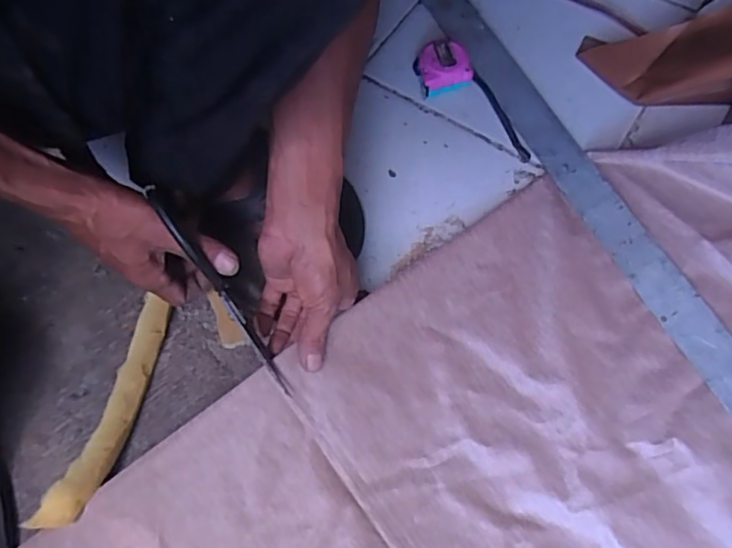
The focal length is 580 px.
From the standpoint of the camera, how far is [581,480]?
48.7 centimetres

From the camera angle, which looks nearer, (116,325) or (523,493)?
(523,493)

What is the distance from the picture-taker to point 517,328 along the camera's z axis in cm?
53.7

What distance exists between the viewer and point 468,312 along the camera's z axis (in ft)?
1.786

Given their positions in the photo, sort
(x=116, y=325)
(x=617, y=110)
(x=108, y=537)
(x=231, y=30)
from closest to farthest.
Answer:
(x=231, y=30) < (x=108, y=537) < (x=116, y=325) < (x=617, y=110)

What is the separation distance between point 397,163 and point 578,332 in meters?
0.252

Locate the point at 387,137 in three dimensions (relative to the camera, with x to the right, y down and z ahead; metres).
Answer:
(0.024, -0.148, 0.628)

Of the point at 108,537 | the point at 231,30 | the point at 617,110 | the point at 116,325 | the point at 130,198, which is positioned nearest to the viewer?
the point at 231,30

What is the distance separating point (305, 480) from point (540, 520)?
202 mm

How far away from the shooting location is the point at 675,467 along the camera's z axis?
19.12 inches

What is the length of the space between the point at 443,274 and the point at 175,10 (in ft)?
1.094

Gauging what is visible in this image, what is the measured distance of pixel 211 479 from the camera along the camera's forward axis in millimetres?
494

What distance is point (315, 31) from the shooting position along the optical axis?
0.280 m

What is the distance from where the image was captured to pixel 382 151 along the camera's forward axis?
621mm

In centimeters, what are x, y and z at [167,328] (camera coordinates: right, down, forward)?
(-18.9, 5.2, 56.4)

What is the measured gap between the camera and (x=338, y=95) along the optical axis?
448mm

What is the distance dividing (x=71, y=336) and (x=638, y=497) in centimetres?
53.5

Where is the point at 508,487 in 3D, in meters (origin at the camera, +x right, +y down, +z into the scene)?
(0.124, 0.185, 0.496)

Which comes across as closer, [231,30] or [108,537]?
[231,30]

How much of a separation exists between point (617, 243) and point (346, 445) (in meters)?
0.325

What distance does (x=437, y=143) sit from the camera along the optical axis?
0.620 metres

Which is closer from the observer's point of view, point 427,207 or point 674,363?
point 674,363

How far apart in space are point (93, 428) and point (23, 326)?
0.129m
